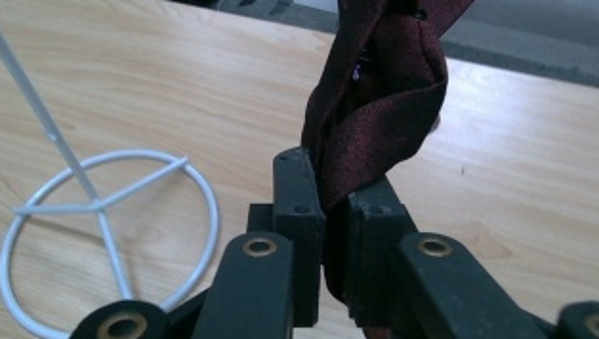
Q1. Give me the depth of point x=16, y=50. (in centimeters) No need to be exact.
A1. roughly 39cm

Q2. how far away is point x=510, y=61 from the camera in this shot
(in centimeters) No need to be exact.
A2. roughly 141cm

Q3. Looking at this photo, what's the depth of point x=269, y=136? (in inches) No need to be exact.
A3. roughly 12in

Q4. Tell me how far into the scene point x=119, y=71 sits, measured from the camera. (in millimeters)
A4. roughly 367mm

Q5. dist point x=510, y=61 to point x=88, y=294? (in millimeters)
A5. roughly 1509mm

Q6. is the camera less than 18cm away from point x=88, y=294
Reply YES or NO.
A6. NO

